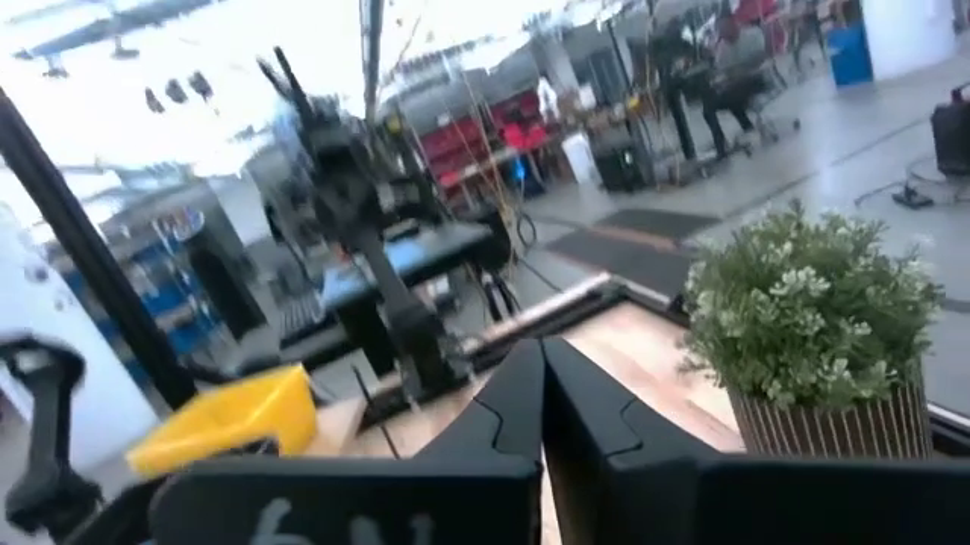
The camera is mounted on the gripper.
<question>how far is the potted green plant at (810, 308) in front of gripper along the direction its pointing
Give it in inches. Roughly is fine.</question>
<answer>8 inches</answer>
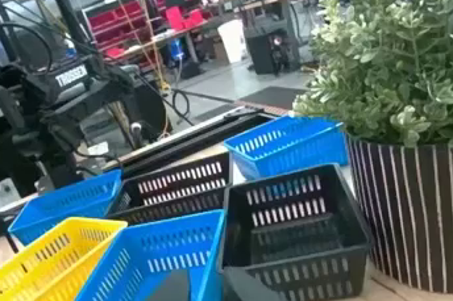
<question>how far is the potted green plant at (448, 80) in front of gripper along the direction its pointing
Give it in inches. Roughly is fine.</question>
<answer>6 inches</answer>
